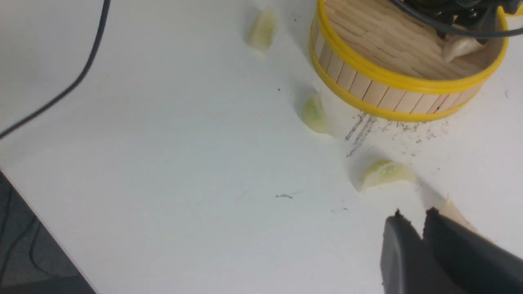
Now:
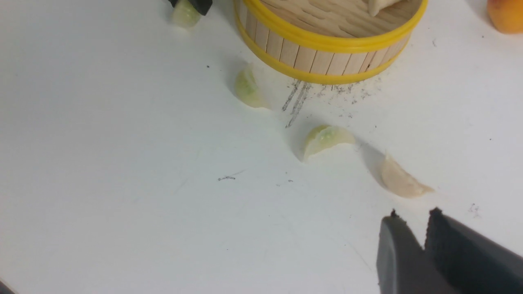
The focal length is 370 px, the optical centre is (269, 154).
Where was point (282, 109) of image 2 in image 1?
[346, 138]
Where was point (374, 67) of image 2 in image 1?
[442, 110]
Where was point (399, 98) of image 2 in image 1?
[465, 143]
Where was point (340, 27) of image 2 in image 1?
[412, 67]
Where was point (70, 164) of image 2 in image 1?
[144, 162]
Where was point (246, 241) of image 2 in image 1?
[296, 261]
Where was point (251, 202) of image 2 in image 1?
[305, 224]
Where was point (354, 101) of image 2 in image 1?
[418, 140]
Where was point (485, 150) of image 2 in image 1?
out of view
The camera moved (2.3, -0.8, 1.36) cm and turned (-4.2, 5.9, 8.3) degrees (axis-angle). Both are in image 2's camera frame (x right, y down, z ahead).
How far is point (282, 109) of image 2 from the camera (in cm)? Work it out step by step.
Match in image 1: (346, 138)
Lens distortion: small
With the camera's turn undone = (346, 138) rotated by (4.2, -5.9, -8.3) degrees = (302, 103)
Parallax in x = 302 - 282 = 20 px
Pixels from centre = 302 - 269 = 33 px
Depth = (focal length · move right - pixels from centre · move ahead) / parallax = (370 · 2.3 - 33 · 1.36) / 20 = (851 - 44.88) / 20 = 806.12 / 20 = 40.3 cm
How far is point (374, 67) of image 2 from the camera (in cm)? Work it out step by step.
Match in image 1: (442, 110)
Lens distortion: small
With the camera's turn undone = (442, 110) rotated by (4.2, -5.9, -8.3) degrees = (390, 63)
Parallax in x = 390 - 374 = 16 px
Pixels from centre = 390 - 269 = 121 px
Depth = (focal length · move right - pixels from centre · move ahead) / parallax = (370 · 2.3 - 121 · 1.36) / 16 = (851 - 164.56) / 16 = 686.44 / 16 = 42.9 cm
